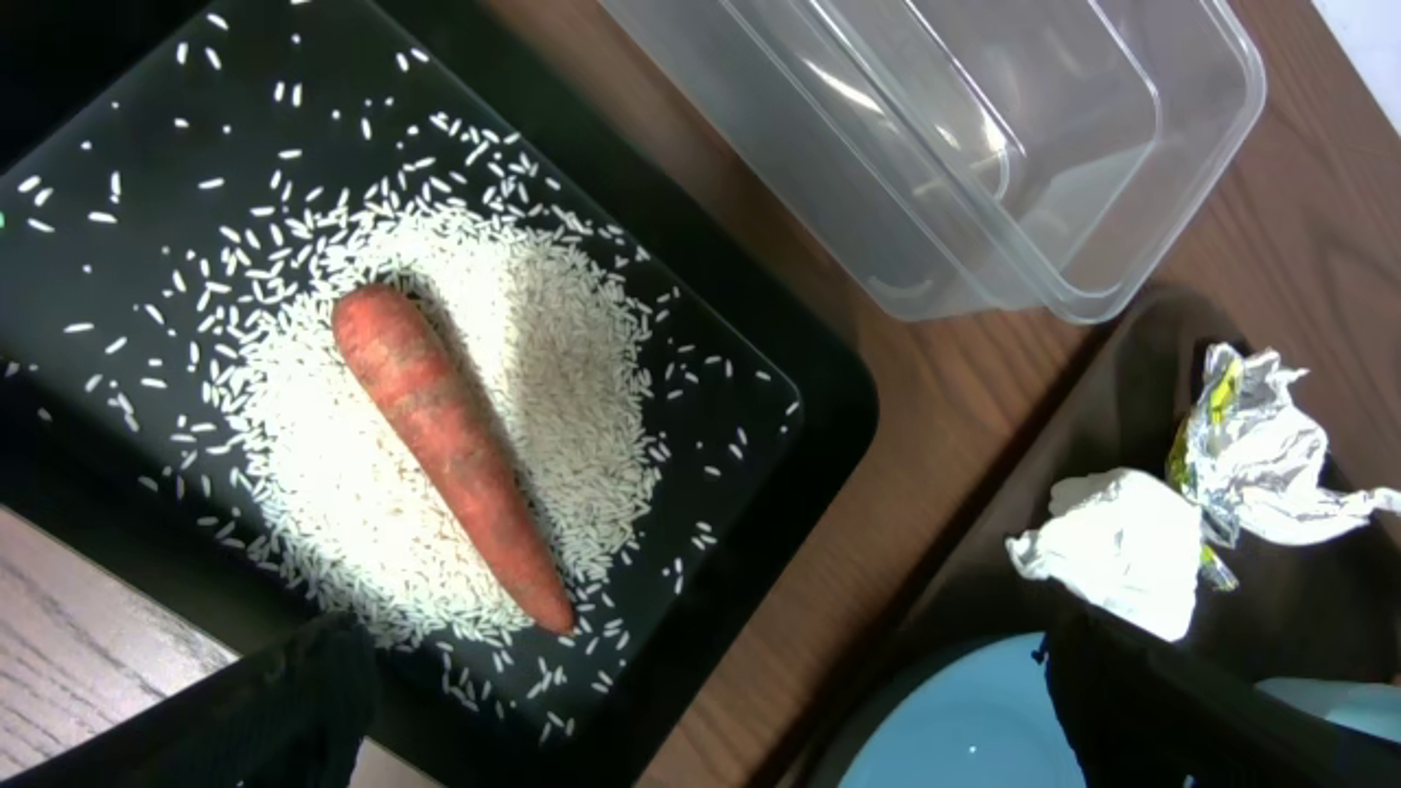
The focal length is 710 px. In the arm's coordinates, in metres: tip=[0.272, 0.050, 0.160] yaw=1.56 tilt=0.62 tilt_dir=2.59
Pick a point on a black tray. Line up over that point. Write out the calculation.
Black tray: at (66, 489)
Where the gripper would land: (541, 519)
Error right in the picture: about -0.133 m
Error up in the picture: about 0.013 m
Picture right, in the arm's axes = (cos(yaw), sin(yaw)) = (cos(1.56), sin(1.56)) = (0.011, 1.000)
Picture up, in the arm's axes = (-sin(yaw), cos(yaw)) = (-1.000, 0.011)
Move = error right * picture right + error up * picture up = -0.133 * (0.011, 1.000) + 0.013 * (-1.000, 0.011) = (-0.014, -0.133) m
New position = tip + move = (0.272, 0.050) + (-0.014, -0.133) = (0.258, -0.083) m
Distance to move = sqrt((-0.014)^2 + (-0.133)^2) = 0.134 m
Already lined up (within 0.02 m)? 0.134 >= 0.02, so no
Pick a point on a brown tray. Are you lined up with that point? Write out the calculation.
Brown tray: at (1305, 622)
Where the gripper would land: (541, 519)
Error right in the picture: about 0.404 m
Error up in the picture: about -0.068 m
Picture right, in the arm's axes = (cos(yaw), sin(yaw)) = (cos(1.56), sin(1.56)) = (0.011, 1.000)
Picture up, in the arm's axes = (-sin(yaw), cos(yaw)) = (-1.000, 0.011)
Move = error right * picture right + error up * picture up = 0.404 * (0.011, 1.000) + (-0.068) * (-1.000, 0.011) = (0.072, 0.403) m
New position = tip + move = (0.272, 0.050) + (0.072, 0.403) = (0.344, 0.453) m
Distance to move = sqrt(0.072^2 + 0.403^2) = 0.409 m
Lined up (within 0.02 m)? 0.409 >= 0.02, so no
